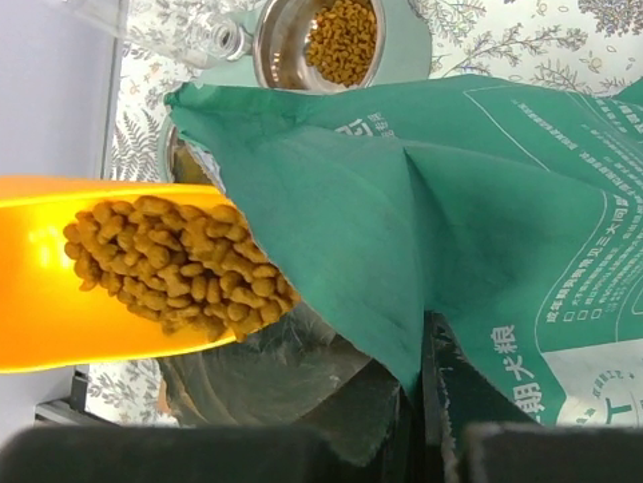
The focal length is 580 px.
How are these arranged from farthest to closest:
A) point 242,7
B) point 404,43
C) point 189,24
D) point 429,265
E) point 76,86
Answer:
1. point 76,86
2. point 242,7
3. point 189,24
4. point 404,43
5. point 429,265

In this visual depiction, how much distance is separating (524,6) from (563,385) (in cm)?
39.1

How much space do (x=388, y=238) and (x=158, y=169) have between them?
604 millimetres

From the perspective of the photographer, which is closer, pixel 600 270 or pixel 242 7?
pixel 600 270

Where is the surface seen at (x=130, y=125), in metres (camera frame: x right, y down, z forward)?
(-0.215, -0.133, 0.715)

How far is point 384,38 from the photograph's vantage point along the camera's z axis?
46.4cm

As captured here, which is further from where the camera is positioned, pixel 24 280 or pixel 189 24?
pixel 189 24

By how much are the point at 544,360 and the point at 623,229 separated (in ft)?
0.14

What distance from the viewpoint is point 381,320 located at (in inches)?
4.36

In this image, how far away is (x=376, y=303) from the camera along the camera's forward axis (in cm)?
11.2

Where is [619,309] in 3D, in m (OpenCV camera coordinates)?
(0.086, 0.020, 0.155)

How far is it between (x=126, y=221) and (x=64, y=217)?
19mm

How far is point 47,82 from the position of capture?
0.76 meters

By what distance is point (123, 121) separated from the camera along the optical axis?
0.72m

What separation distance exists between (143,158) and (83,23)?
21.4 centimetres

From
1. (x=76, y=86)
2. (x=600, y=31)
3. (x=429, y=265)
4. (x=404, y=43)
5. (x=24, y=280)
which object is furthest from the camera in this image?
(x=76, y=86)

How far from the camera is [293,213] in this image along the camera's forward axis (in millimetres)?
124

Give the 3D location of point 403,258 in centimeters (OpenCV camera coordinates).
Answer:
(1.7, 0.4, 12.0)

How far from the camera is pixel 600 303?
0.502 ft

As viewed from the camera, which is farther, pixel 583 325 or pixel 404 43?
pixel 404 43

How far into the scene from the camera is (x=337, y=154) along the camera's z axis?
13.7 centimetres

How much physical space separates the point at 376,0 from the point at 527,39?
0.13 meters

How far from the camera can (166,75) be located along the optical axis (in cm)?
68.1
